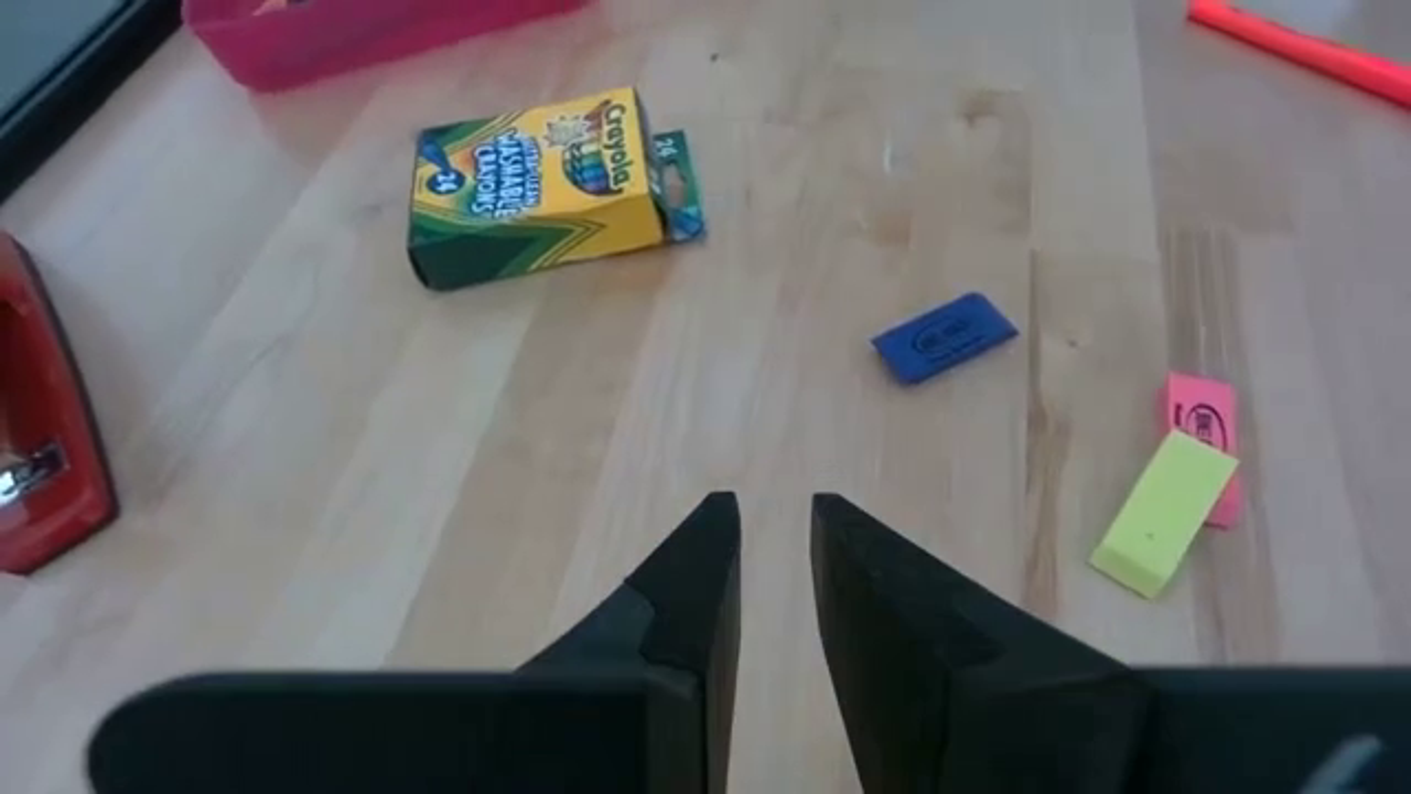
### If you set the green-yellow crayon box at (552, 186) next to the small blue eraser at (933, 342) on a table, which would be smaller?
the small blue eraser

### On the image's horizontal axis, does the small blue eraser at (933, 342) fall left or right of the green-yellow crayon box at (552, 186)?
right

### Imagine someone sliding the red stapler over to the small green eraser at (1138, 554). Right or left, in the image?
right

### If the small green eraser at (1138, 554) is your reference, is the green-yellow crayon box at (552, 186) up or down in this image?
up

### To head to the small blue eraser at (933, 342), should the green-yellow crayon box at (552, 186) move down or up in the image?
down

### Which way, up or down in the image, would the red stapler have to slide to end up at the green-yellow crayon box at (552, 186)?
up

